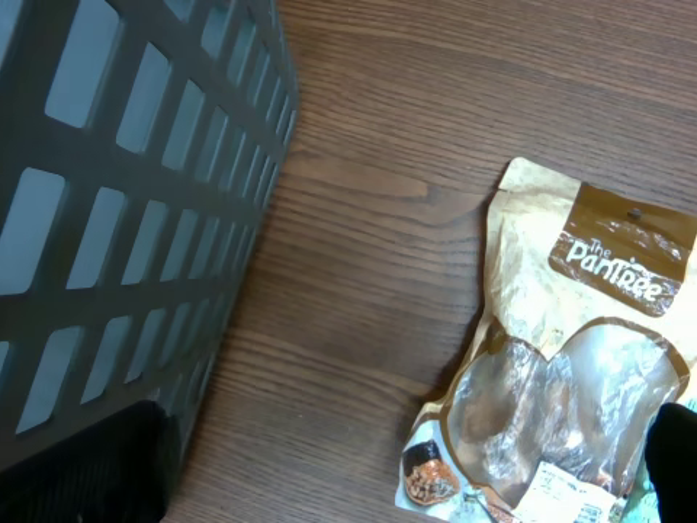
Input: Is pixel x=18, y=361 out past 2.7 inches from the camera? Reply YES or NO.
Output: YES
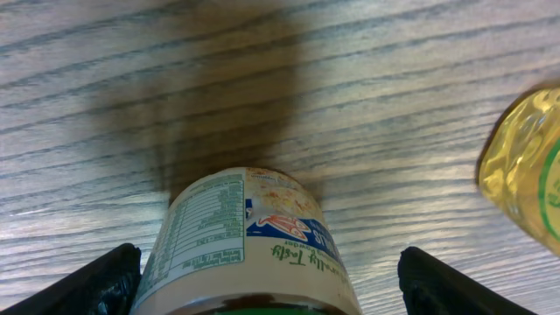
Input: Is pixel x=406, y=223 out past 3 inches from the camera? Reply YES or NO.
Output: YES
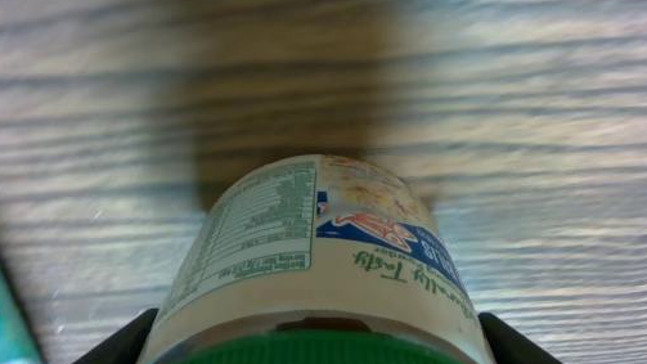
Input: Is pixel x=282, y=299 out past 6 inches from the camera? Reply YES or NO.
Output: NO
